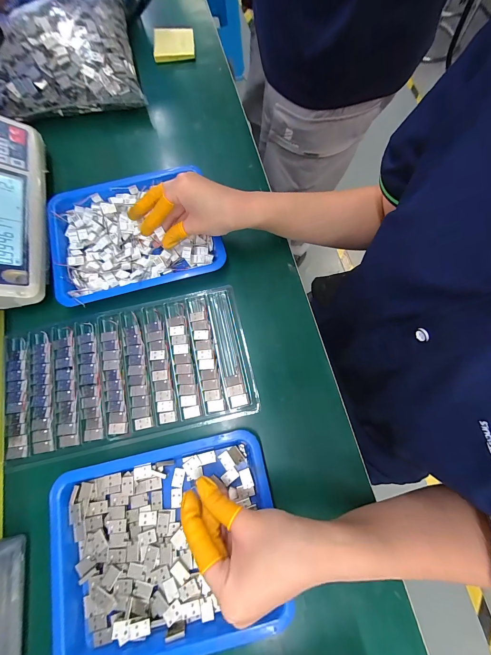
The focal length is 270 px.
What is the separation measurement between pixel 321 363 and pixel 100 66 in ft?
1.761

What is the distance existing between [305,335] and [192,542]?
0.238 metres

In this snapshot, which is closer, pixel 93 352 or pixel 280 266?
pixel 93 352

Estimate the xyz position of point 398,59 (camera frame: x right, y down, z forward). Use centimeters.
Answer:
(22.0, -38.6, 39.0)

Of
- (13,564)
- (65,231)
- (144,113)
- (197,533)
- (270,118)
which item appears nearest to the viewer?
(197,533)

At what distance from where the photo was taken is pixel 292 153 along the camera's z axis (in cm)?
54.0

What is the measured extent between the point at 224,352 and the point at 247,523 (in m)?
0.175

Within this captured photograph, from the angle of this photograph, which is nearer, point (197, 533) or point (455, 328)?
point (455, 328)

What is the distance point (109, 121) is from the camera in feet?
1.484

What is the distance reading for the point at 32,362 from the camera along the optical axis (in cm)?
33.0

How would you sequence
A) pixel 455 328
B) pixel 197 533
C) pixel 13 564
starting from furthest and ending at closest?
pixel 13 564, pixel 197 533, pixel 455 328

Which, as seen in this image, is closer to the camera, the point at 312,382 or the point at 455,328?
the point at 455,328

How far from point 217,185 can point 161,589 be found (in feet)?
1.370

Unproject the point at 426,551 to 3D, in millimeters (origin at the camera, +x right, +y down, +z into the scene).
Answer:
(154, 191, 231)

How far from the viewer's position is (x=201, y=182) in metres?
0.295

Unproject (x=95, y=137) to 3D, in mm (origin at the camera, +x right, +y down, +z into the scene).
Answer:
(-257, -324, 463)

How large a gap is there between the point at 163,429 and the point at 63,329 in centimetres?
18.1

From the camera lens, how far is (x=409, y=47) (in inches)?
15.13

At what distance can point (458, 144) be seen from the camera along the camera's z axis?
194 mm

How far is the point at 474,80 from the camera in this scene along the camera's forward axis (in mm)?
188

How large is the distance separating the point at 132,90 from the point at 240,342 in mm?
429

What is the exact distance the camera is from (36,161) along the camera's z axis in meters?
0.388

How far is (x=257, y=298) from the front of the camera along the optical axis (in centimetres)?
36.3
